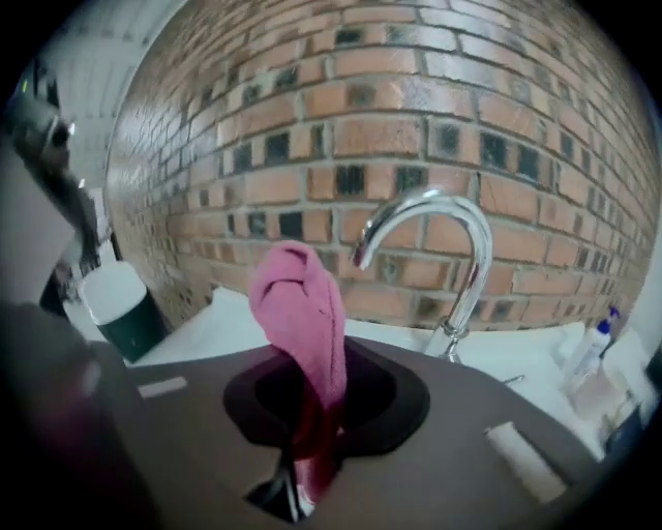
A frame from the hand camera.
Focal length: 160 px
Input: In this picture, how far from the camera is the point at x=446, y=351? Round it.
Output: ~6 in
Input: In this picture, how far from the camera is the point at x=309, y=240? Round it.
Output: ~10 in
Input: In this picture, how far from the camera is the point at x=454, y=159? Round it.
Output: ~6 in
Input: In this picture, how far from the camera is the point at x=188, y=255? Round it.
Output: ~15 in
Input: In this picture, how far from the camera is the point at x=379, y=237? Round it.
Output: ~5 in
